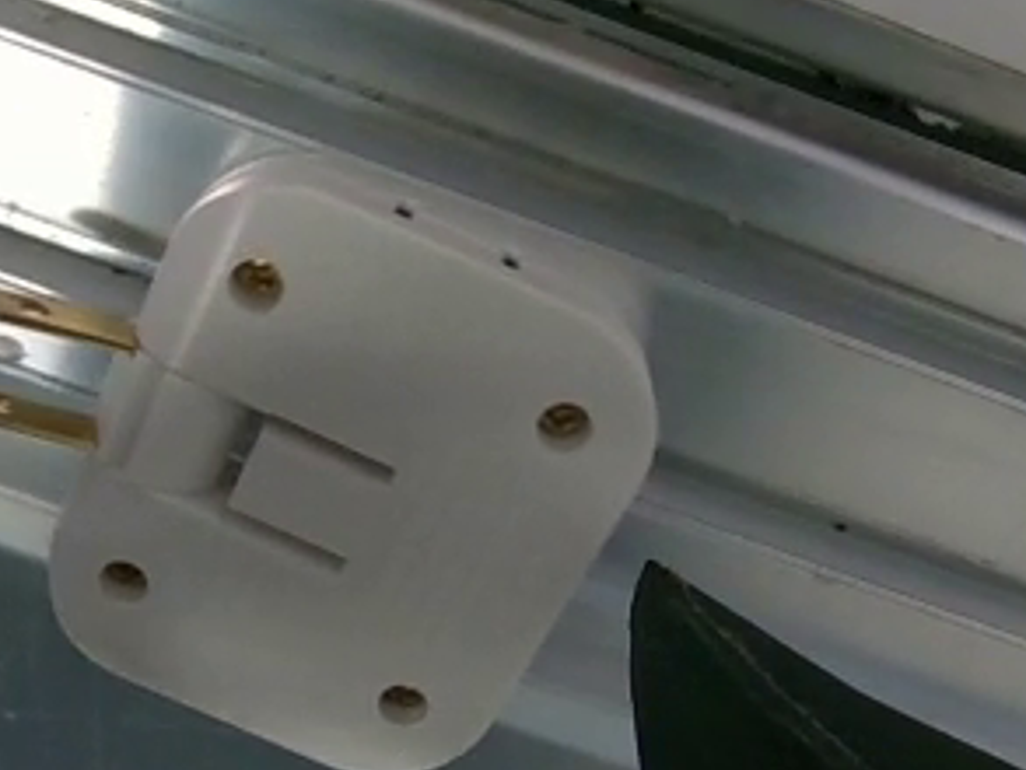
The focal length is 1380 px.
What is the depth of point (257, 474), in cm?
15.3
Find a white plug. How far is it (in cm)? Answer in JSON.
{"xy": [383, 428], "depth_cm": 14.9}
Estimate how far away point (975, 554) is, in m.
0.17
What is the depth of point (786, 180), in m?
0.15
